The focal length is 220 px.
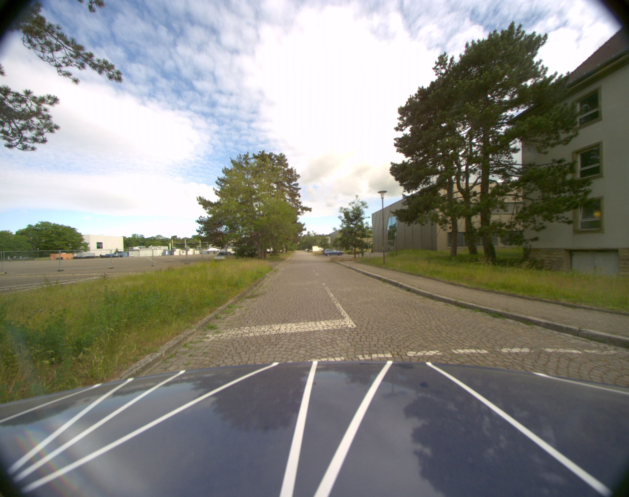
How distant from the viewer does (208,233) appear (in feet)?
113

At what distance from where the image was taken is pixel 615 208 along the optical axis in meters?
13.2

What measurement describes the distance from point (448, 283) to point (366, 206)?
65.3ft

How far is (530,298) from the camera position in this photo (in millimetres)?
6134

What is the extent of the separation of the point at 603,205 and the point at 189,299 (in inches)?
911

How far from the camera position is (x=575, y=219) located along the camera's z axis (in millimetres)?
15164

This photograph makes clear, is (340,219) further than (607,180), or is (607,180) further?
(340,219)

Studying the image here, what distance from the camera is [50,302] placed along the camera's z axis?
5.96 meters

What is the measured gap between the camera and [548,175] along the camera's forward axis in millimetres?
12402

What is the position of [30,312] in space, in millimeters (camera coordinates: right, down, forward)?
(-6742, 1447, 5227)

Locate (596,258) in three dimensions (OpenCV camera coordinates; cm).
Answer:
(1839, 47, 1448)

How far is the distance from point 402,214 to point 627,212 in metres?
12.6

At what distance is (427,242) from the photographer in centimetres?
3288

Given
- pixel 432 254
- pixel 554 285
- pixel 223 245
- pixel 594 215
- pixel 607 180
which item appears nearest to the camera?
pixel 554 285

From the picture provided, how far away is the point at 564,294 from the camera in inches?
232

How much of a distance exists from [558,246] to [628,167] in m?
5.69

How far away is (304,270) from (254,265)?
13.8 feet

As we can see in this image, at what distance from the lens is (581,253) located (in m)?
15.2

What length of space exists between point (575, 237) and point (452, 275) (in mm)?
13399

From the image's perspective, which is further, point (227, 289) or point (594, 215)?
point (594, 215)

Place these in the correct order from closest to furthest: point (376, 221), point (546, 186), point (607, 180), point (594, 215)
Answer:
point (546, 186) → point (607, 180) → point (594, 215) → point (376, 221)

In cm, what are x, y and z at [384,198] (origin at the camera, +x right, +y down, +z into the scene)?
(494, -373, 1586)

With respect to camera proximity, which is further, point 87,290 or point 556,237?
point 556,237
